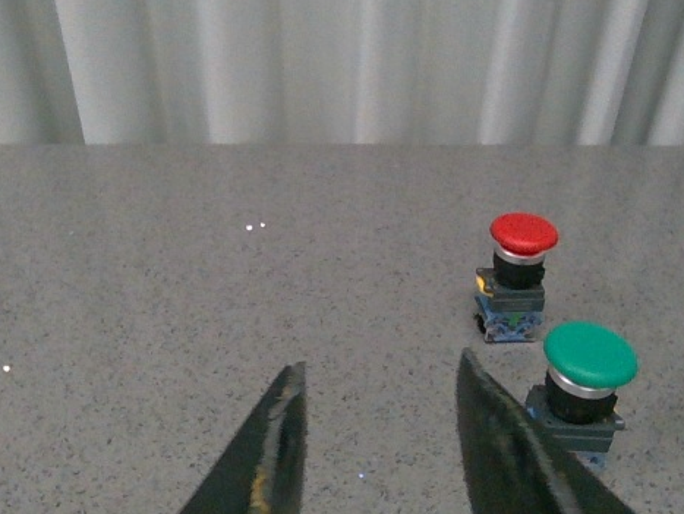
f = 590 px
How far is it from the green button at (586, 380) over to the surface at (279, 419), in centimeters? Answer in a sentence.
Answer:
Going straight from the green button at (586, 380) to the surface at (279, 419) covers 19.5 cm.
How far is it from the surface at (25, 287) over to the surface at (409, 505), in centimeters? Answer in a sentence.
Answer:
Going straight from the surface at (25, 287) to the surface at (409, 505) covers 30.6 cm.
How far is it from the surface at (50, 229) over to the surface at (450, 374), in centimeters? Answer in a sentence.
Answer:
Going straight from the surface at (50, 229) to the surface at (450, 374) covers 35.0 cm.
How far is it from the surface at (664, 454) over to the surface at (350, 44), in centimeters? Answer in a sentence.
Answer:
Going straight from the surface at (664, 454) to the surface at (350, 44) covers 46.3 cm.
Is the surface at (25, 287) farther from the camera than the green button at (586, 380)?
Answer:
Yes.
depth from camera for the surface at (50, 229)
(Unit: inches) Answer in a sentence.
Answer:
The surface at (50, 229) sits 18.9 in from the camera.
